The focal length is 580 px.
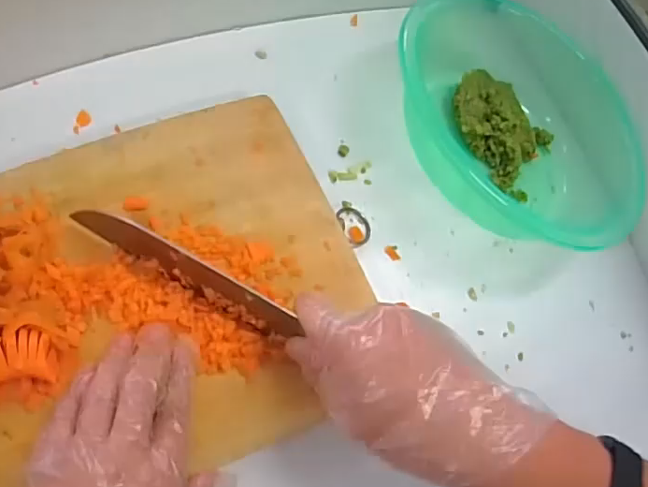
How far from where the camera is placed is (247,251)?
1.149 ft

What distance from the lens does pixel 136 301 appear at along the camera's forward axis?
0.311m

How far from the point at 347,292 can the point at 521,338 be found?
0.156m

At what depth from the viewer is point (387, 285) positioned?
1.316 ft

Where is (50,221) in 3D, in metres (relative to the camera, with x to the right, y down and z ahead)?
(-0.164, -0.017, 0.322)

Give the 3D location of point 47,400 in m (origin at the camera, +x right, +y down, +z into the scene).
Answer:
(-0.151, 0.084, 0.280)

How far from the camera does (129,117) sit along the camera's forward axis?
38.7 cm

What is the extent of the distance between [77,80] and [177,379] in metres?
0.238

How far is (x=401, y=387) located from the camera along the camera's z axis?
0.269 meters

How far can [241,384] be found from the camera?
0.320m

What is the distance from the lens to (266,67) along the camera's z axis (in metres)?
0.439

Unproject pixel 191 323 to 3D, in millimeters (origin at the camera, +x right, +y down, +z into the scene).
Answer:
(-74, 45, 314)

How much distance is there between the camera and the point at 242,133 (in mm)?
385

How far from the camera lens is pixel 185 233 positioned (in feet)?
1.128
